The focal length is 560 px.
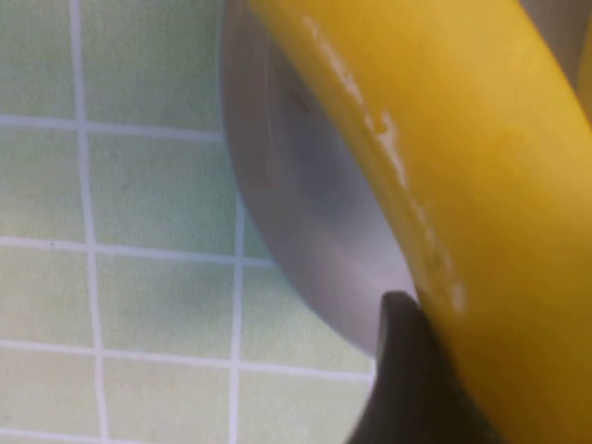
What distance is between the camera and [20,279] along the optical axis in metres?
0.20

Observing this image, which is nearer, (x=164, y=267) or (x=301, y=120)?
(x=301, y=120)

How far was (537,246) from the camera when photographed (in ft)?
0.25

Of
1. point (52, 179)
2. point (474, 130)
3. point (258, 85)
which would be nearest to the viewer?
point (474, 130)

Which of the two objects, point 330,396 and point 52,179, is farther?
point 330,396

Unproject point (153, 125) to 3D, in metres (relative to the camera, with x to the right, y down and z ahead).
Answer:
(-0.043, -0.034, 0.173)

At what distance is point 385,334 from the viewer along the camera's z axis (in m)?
0.10

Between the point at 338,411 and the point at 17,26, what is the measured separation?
0.17 metres

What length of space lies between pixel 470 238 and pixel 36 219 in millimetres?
155

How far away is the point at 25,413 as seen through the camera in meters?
0.22

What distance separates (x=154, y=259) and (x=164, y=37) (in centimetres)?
7.2

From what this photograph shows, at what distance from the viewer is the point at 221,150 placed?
176mm

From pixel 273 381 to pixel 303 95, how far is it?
4.18 inches

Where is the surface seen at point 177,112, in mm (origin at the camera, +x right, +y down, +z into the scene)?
(-36, -37, 172)

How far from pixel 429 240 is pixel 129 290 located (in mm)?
139

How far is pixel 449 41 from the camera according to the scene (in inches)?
3.04

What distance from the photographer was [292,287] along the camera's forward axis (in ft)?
0.58

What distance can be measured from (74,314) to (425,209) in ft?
0.52

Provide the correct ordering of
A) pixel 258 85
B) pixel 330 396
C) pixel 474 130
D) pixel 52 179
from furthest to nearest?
pixel 330 396 > pixel 52 179 > pixel 258 85 > pixel 474 130

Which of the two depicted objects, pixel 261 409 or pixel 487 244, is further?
pixel 261 409

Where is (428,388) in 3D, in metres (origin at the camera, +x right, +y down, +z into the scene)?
(0.020, 0.023, 0.086)

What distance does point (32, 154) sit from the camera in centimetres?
17.9

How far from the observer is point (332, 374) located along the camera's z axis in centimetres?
20.7
